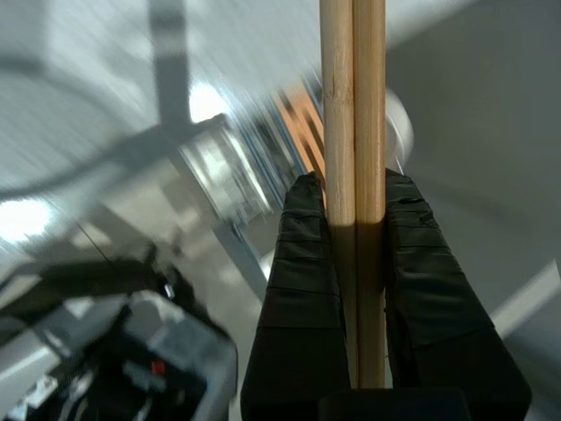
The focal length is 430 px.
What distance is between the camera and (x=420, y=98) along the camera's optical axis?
592mm

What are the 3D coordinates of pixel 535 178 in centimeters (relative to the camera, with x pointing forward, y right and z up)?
(49.6, 31.0, 3.9)

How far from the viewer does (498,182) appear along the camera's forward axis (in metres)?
0.556

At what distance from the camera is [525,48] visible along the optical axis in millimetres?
408

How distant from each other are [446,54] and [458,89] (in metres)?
0.046

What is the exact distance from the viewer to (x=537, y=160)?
478mm

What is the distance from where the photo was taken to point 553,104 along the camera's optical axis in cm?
41.9

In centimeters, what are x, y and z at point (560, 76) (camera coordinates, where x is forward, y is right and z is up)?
(39.4, 27.2, 13.1)

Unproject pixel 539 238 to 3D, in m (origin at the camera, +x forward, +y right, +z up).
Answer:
(0.549, 0.349, -0.038)

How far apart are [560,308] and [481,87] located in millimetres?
358

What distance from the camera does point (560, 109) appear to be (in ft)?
1.364

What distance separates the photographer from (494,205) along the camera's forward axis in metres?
0.593

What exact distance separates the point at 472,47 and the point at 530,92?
0.270 feet

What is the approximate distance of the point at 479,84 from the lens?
1.589 ft

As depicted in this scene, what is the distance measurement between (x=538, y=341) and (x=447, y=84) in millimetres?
481

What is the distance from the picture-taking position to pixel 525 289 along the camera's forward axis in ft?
1.519
